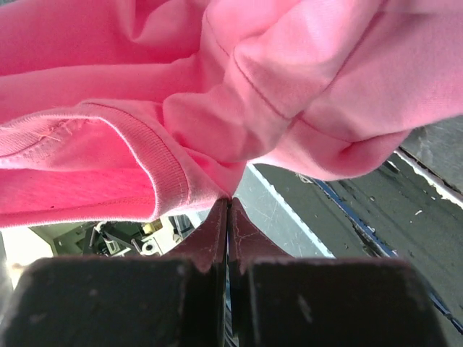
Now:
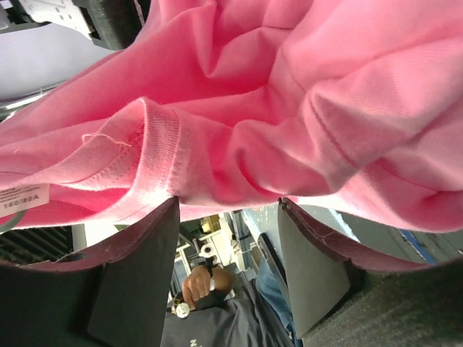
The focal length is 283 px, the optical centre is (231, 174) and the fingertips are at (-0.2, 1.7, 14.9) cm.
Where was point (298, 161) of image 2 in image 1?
[231, 124]
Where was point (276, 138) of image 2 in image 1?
[208, 104]
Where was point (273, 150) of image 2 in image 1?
[206, 117]
